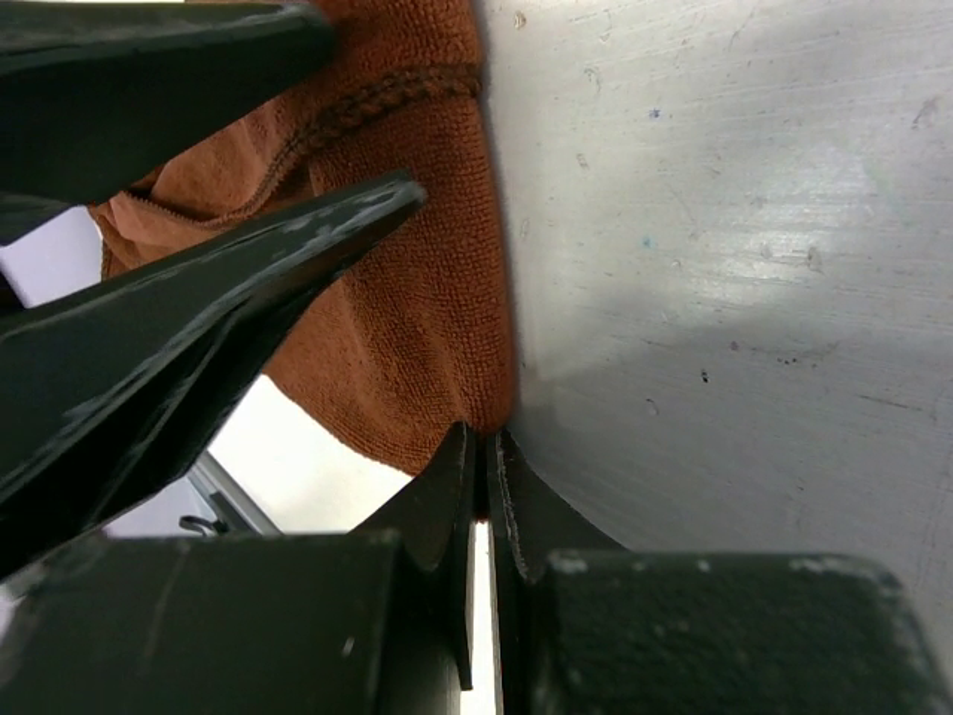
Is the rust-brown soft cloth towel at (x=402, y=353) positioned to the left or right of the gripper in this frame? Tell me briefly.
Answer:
Left.
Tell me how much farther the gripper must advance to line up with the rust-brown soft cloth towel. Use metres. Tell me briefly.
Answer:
0.012 meters ahead.
